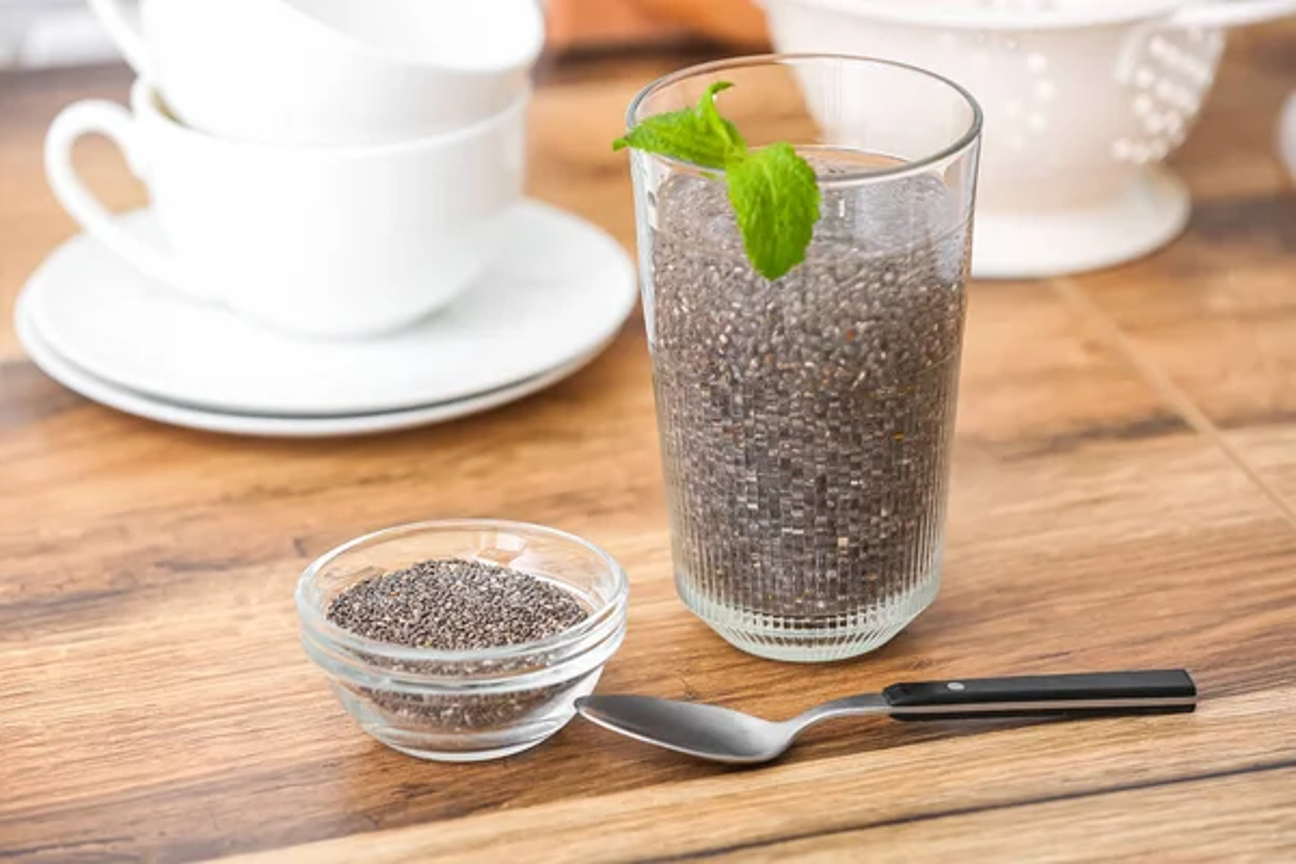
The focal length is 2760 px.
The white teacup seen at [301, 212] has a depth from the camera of 29.1 inches.
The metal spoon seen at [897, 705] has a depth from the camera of 23.7 inches.
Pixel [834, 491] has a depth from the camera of 23.8 inches.
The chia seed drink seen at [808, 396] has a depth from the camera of 23.3 inches.
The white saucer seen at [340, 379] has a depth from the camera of 29.7 inches.
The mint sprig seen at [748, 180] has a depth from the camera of 22.3 inches.
